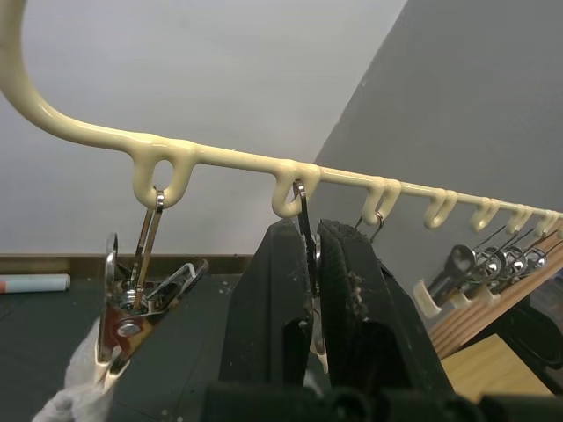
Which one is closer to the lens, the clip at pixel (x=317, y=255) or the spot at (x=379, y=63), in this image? clip at pixel (x=317, y=255)
